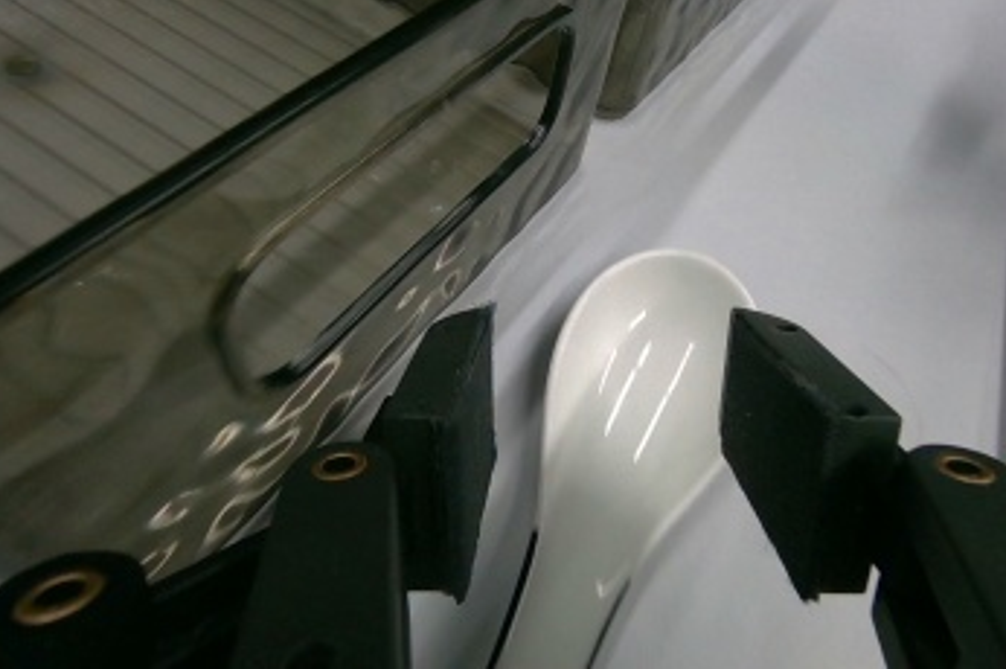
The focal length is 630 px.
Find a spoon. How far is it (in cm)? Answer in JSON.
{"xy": [635, 382], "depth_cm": 14.5}
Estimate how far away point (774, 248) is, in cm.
18.0
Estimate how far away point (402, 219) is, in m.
0.16
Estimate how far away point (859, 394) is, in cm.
7.1
